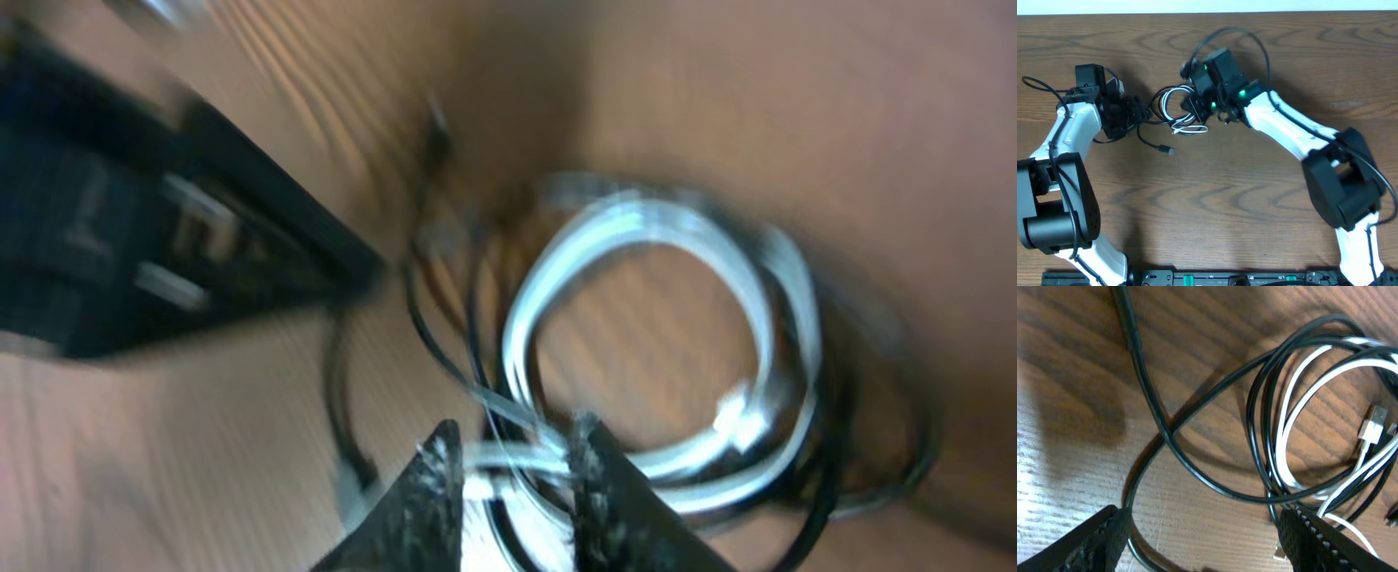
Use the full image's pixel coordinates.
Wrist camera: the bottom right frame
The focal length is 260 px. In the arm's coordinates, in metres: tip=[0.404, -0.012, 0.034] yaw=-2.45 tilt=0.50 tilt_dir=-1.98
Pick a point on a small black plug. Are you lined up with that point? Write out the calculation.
Small black plug: at (1396, 516)
Going straight down, the gripper lands at: (1167, 476)
Offset right in the image ~ 0.218 m
Offset up in the image ~ -0.078 m
Image right, in the arm's axes = (cos(yaw), sin(yaw)) = (cos(-2.45), sin(-2.45)) = (-0.770, -0.638)
Image up, in the arm's axes = (-sin(yaw), cos(yaw)) = (0.638, -0.770)
Move = offset right * image right + offset up * image up = 0.218 * (-0.770, -0.638) + (-0.078) * (0.638, -0.770) = (-0.218, -0.079) m
New position = tip + move = (0.404, -0.012) + (-0.218, -0.079) = (0.186, -0.091) m
Distance to move = sqrt((-0.218)**2 + (-0.079)**2) = 0.232 m
Lined up (within 0.02 m)? 0.232 >= 0.02, so no
